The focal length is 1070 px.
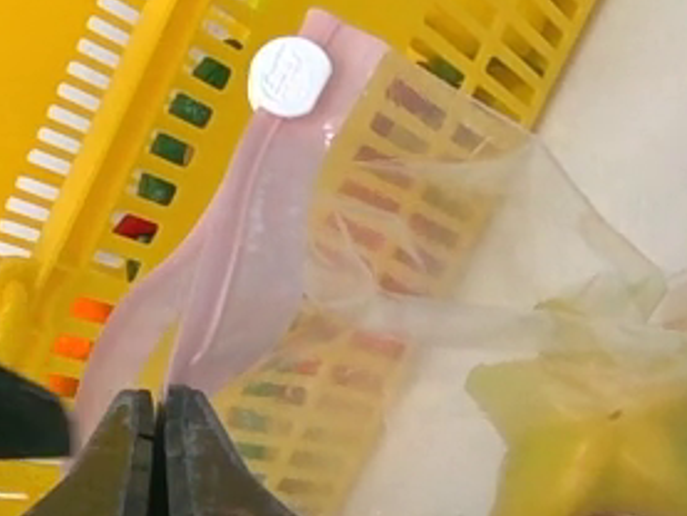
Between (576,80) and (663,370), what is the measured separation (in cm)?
25.9

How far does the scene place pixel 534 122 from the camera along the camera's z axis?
527mm

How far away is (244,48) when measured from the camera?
0.373 meters

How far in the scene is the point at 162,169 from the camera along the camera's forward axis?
0.369 meters

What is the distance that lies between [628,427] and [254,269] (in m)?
0.149

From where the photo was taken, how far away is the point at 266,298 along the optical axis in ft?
0.547

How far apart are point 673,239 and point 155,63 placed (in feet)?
0.775

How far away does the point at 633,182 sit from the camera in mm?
487

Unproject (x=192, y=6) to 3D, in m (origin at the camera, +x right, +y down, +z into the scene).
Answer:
(-0.050, -0.081, 0.345)

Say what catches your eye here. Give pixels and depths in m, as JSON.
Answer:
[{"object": "pink zipper", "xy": [254, 244], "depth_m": 0.166}]

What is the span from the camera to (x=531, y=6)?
1.584 feet

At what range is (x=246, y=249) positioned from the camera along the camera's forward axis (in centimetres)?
16.4

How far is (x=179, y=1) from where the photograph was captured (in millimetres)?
343

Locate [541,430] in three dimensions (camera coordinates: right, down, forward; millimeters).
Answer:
(48, 43, 277)
